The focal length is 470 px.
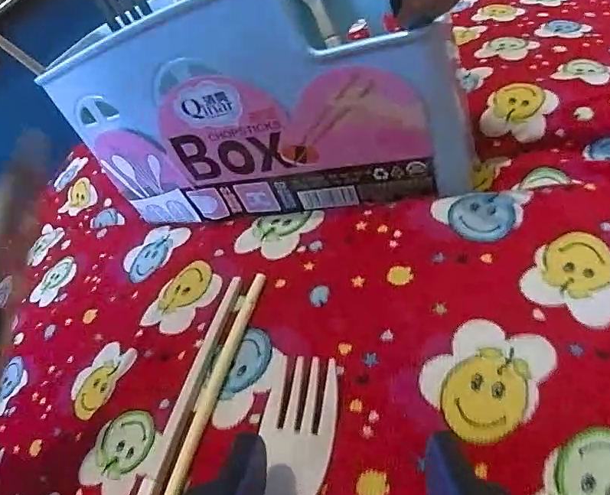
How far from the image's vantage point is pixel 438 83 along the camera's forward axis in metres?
0.159

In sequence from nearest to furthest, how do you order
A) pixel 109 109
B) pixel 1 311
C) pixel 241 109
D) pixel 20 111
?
pixel 1 311
pixel 241 109
pixel 109 109
pixel 20 111

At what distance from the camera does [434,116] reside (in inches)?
6.58

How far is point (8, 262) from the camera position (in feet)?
0.443

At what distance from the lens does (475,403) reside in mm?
119

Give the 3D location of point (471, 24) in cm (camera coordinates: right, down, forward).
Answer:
(11.4, -16.5, 29.6)

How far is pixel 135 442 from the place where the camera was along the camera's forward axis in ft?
0.515

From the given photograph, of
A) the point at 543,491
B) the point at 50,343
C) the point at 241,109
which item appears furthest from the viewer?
the point at 50,343

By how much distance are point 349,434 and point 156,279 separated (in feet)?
0.431

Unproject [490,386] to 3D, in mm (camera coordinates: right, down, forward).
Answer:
(52, 38, 121)

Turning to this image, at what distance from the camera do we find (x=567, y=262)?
139mm

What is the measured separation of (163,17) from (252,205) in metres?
0.100

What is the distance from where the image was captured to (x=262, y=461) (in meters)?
0.110

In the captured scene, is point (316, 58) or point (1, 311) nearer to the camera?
point (1, 311)

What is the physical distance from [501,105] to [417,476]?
0.182 m

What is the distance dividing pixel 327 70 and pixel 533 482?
14.5 cm

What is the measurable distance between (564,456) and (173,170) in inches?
7.77

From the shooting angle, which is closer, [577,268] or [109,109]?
[577,268]

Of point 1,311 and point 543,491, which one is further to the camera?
point 1,311

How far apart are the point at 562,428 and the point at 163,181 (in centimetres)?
20.1

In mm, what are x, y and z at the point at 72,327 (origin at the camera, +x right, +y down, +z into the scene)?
(-124, 38, 224)

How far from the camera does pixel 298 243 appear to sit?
19.7 cm

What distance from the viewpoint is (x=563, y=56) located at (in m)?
0.228
